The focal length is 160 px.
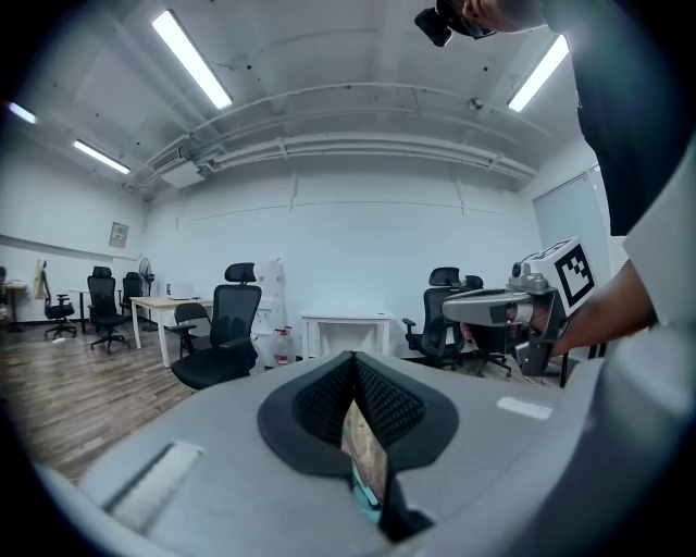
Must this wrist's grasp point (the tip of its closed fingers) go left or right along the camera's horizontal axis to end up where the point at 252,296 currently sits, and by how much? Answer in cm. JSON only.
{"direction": "left", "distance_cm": 78.2}

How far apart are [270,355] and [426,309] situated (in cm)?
175.2

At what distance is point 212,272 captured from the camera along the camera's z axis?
6.840 feet

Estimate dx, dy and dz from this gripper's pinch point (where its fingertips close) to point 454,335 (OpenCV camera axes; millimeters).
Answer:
(942, 483, 1184)

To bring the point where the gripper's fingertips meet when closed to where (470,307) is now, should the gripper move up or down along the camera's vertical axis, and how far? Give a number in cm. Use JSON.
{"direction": "up", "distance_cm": 2.1}

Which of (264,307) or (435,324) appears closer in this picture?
(435,324)

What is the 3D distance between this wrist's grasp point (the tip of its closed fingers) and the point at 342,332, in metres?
1.93

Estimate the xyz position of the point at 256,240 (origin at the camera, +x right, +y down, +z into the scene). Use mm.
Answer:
(-1289, -495, 2074)

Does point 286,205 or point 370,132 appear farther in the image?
point 286,205

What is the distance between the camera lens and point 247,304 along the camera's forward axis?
1188mm

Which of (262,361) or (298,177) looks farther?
(298,177)

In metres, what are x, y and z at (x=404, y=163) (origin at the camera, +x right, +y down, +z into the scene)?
(0.794, -1.639, 2.040)

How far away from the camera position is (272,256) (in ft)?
6.71

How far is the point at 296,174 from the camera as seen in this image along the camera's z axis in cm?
211.0

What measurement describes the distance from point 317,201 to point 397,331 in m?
1.96

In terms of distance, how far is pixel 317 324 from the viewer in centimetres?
190.1

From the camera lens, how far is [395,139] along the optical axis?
1.50 meters

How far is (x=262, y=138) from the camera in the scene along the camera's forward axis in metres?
1.97

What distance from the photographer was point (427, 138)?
1455mm

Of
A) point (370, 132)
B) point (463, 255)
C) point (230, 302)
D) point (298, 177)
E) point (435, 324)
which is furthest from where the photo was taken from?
point (298, 177)

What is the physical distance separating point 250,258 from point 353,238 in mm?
1437

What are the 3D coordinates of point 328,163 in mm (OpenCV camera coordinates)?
(-292, -1637, 2095)

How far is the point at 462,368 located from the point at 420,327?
0.72 metres

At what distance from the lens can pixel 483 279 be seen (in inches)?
74.11

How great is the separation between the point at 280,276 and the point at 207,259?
4.618ft

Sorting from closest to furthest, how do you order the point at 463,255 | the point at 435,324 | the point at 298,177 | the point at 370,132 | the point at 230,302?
the point at 230,302, the point at 435,324, the point at 370,132, the point at 463,255, the point at 298,177

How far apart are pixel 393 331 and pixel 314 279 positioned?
115.7 cm
